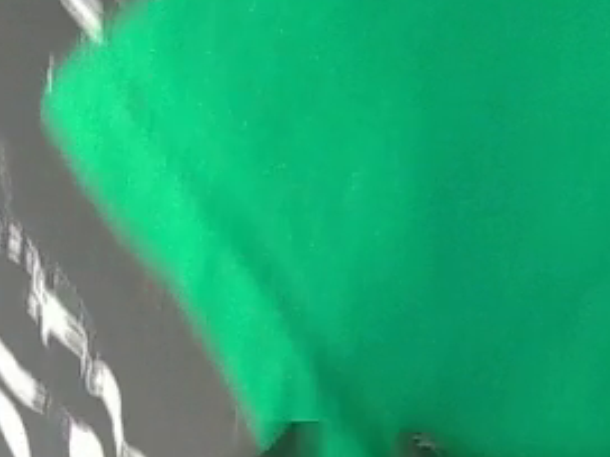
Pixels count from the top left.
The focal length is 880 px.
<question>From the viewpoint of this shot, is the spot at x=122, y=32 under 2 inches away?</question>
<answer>no</answer>
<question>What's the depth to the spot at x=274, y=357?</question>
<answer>about 6.2 inches</answer>
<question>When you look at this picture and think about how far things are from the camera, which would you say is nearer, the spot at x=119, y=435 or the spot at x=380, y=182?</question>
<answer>the spot at x=380, y=182</answer>
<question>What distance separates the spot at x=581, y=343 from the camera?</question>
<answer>about 4.9 inches</answer>
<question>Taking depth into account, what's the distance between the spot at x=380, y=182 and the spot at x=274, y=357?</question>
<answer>about 1.7 inches</answer>
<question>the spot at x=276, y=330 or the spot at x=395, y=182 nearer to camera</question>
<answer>the spot at x=395, y=182</answer>
